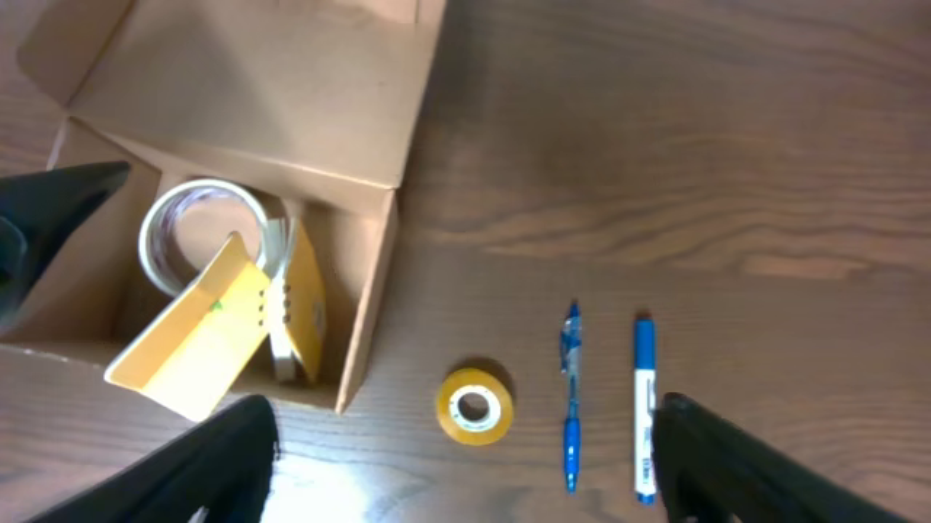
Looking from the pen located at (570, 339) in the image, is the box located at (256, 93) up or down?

up

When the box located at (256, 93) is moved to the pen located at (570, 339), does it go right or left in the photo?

right

